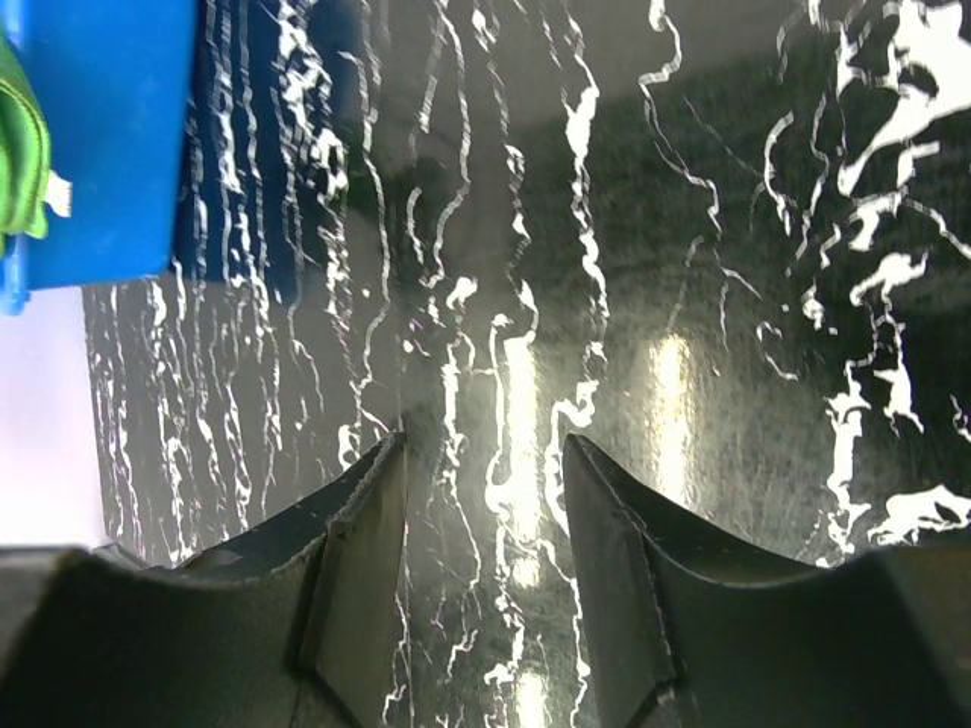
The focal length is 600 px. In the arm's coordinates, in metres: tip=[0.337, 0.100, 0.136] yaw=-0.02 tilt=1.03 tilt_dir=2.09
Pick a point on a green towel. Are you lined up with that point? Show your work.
Green towel: pixel (25, 137)
Where the gripper would land, going straight down: (683, 405)
Gap right in the image ≈ -0.367 m
Gap up in the image ≈ 0.158 m
Image right, in the arm's axes = (cos(yaw), sin(yaw)) = (cos(-0.02), sin(-0.02)) = (1.000, -0.020)
Image up, in the arm's axes = (-sin(yaw), cos(yaw)) = (0.020, 1.000)
Move = gap right × image right + gap up × image up = -0.367 × (1.000, -0.020) + 0.158 × (0.020, 1.000) = (-0.364, 0.165) m
Goal = tip + move = (0.337, 0.100) + (-0.364, 0.165) = (-0.027, 0.265) m
Length of the move = √((-0.364)² + 0.165²) = 0.400 m
Lined up (within 0.02 m)? 0.400 ≥ 0.02, so no
